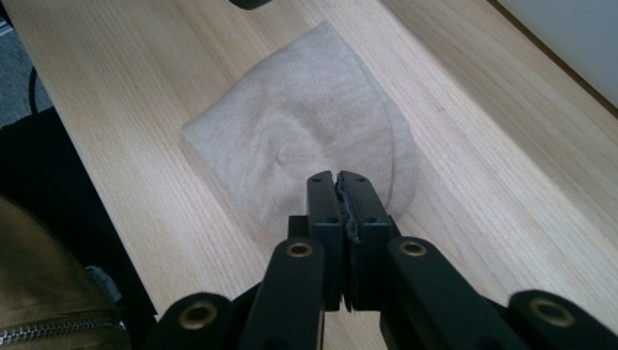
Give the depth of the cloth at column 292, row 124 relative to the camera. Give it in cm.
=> From the viewpoint of this photo, the cloth at column 292, row 124 is 15 centimetres away.
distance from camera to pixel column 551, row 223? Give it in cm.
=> Relative to the camera, pixel column 551, row 223 sits at a depth of 14 centimetres.
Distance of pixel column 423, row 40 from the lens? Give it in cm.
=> The z-distance from the camera to pixel column 423, row 40 is 16 centimetres.
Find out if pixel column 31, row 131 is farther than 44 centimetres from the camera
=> no
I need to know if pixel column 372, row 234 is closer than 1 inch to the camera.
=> no
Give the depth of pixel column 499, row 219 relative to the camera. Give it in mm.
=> The z-distance from the camera to pixel column 499, row 219 is 138 millimetres.
